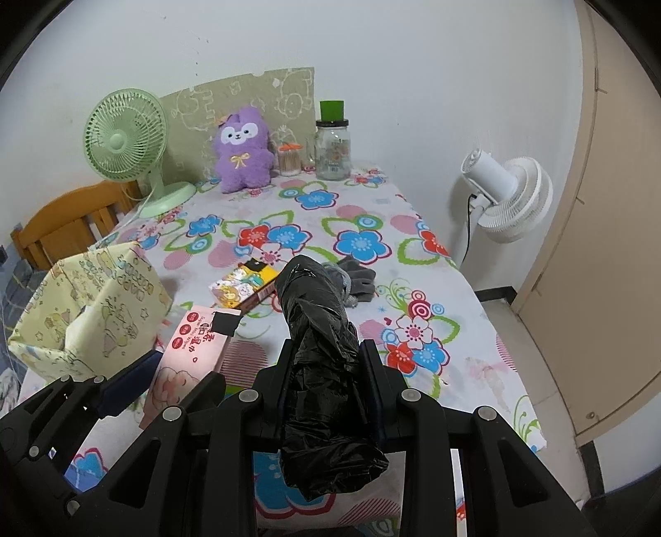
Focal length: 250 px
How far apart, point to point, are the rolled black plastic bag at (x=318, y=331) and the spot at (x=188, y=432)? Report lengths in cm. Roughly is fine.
Approximately 6 cm.
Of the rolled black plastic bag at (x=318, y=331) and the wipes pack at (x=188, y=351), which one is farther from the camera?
It's the wipes pack.
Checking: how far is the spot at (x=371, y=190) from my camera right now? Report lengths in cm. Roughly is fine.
The camera is 50 cm from the spot at (x=371, y=190).
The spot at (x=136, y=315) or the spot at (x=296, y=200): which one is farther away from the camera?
The spot at (x=296, y=200).
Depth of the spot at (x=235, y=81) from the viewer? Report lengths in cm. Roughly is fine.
Estimated at 46 cm.
